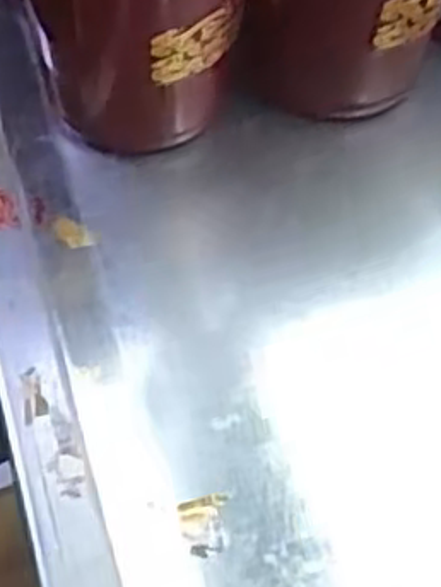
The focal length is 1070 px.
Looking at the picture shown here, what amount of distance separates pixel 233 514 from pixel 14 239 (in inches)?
5.13

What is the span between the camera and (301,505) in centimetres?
34.3

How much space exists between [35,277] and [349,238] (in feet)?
0.388

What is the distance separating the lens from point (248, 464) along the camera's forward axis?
13.80 inches

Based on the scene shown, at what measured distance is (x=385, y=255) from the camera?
1.314ft

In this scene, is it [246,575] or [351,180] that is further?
[351,180]

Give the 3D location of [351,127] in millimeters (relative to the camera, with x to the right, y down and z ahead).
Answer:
(54, -69, 438)

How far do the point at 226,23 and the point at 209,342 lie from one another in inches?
4.53

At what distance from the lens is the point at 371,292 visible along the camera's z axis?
0.392 metres

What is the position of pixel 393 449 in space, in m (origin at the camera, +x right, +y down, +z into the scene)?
(0.056, 0.050, 0.356)

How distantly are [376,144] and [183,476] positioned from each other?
0.166m

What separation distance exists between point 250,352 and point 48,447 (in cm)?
7.6

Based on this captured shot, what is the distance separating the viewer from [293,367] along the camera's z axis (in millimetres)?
370

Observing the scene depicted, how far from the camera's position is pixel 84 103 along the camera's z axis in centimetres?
43.4

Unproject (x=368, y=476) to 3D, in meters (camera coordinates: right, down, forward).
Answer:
(0.047, 0.058, 0.350)

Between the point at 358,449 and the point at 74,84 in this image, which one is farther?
the point at 74,84

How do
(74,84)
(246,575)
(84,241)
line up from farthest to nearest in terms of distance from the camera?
(74,84) > (84,241) > (246,575)

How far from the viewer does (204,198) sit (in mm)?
416

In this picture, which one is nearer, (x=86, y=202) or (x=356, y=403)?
(x=356, y=403)

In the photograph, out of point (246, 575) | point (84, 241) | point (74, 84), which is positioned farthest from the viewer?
point (74, 84)

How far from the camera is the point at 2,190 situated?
0.402 metres

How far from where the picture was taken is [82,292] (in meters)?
0.385
